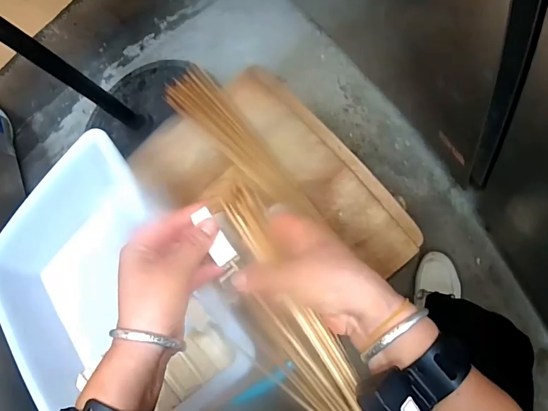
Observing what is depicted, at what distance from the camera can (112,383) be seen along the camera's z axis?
263 mm

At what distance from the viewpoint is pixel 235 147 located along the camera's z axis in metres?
0.537

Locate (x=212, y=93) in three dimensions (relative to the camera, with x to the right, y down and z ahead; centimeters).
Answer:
(-8.1, -15.4, 57.7)

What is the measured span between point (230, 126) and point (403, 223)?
244 millimetres

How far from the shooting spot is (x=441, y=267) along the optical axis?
0.766m

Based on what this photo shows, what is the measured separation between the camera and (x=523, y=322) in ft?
2.329

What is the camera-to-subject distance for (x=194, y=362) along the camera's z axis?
415mm

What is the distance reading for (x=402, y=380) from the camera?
270 mm

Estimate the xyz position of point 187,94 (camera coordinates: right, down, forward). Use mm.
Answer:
(-116, -156, 582)

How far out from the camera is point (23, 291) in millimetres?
522

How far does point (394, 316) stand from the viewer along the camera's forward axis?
0.284m

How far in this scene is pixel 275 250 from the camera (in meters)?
0.350

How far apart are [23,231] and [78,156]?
0.132 m

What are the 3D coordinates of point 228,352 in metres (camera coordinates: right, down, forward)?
(-0.044, 0.144, 0.409)
